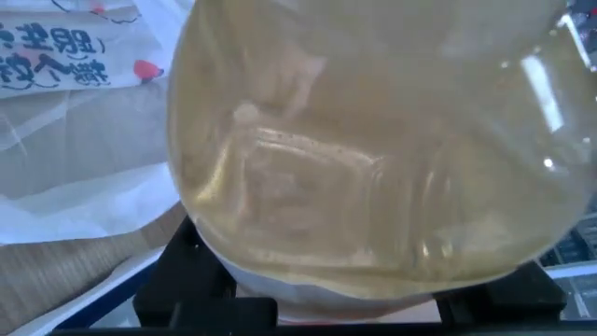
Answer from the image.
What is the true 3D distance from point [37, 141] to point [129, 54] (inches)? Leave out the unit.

4.6

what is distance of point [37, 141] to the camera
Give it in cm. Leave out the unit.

24.0

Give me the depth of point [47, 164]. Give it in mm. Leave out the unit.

236

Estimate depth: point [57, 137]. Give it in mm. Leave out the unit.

249

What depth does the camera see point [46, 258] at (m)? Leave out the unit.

0.218

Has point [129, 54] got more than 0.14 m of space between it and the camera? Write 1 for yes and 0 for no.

1

